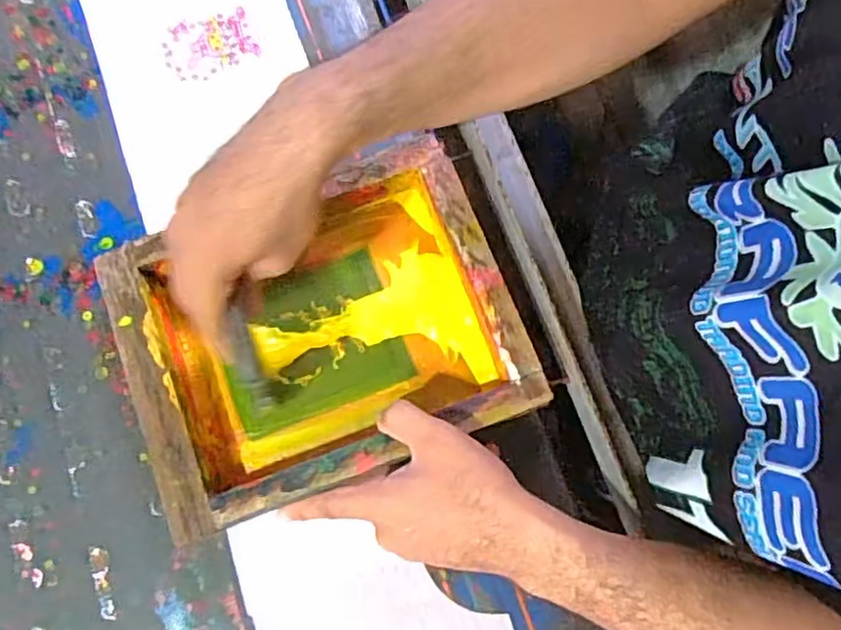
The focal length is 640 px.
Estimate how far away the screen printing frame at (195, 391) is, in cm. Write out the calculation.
Edge pixels: (134, 414), (499, 270)
Physical size ≈ 28.6 cm
Size in the image = √((499 − 134)² + (414 − 270)²) = 392 px
Depth = focal length × physical size ÷ size in the image = 640 × 28.6 ÷ 392 = 46.7 cm
